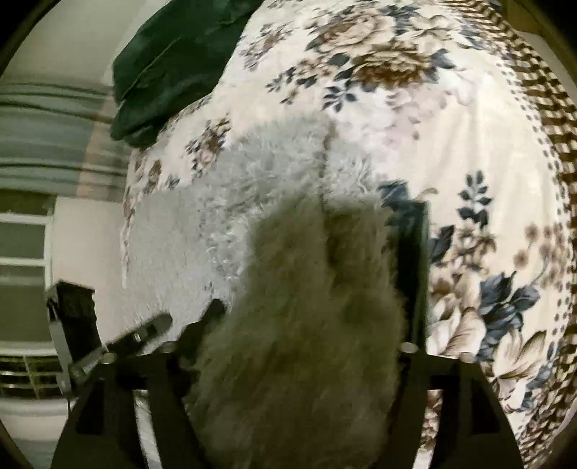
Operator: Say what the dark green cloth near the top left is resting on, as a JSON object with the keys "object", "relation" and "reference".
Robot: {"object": "dark green cloth", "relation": "on", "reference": "floral bedspread"}
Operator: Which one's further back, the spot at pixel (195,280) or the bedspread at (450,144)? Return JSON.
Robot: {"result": "spot at pixel (195,280)"}
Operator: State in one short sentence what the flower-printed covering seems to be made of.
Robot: It seems to be made of woven fabric, perhaps cotton.
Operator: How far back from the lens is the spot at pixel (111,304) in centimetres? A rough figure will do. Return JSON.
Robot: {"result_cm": 103}
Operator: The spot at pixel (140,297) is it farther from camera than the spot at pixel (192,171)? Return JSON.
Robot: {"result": true}
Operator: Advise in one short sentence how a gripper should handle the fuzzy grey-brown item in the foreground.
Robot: Pinch a fold of it firmly and lift slowly, since it is soft and will sag and change shape.
